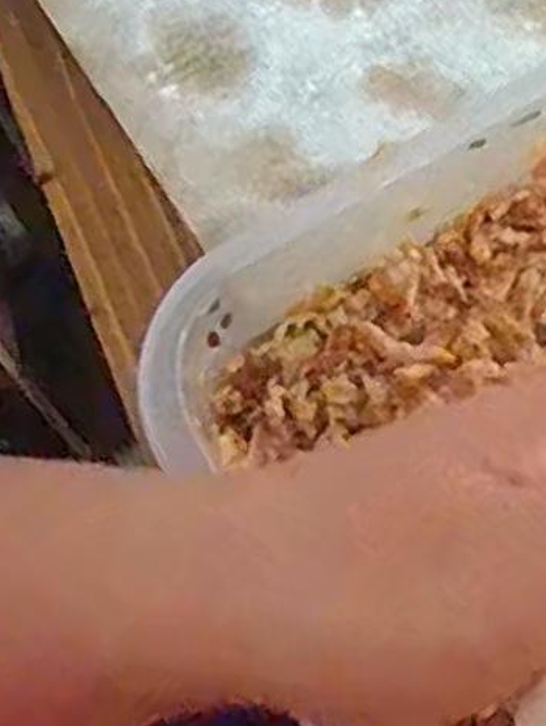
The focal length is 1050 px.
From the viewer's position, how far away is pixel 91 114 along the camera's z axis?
1.587ft

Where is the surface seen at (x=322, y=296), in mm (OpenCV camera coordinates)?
(16, -22, 338)

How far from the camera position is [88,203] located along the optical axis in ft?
1.530

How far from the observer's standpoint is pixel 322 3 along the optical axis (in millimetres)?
495

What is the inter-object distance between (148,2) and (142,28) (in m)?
0.018

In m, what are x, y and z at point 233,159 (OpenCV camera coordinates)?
(-0.018, -0.091, 0.466)

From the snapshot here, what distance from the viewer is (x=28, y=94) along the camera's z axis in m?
0.493

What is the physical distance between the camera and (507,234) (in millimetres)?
352

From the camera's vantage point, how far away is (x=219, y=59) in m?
0.486

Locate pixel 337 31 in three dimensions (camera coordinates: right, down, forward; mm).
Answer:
(30, -158, 486)

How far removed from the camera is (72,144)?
1.576 feet

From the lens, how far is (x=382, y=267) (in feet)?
1.126

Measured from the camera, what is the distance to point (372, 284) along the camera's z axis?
0.342 m
